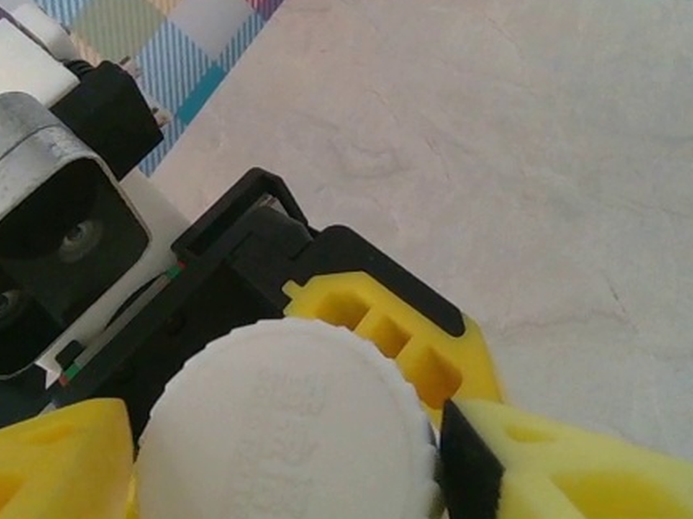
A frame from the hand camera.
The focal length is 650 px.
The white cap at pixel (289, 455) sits 1.1 cm from the gripper's fingertips.
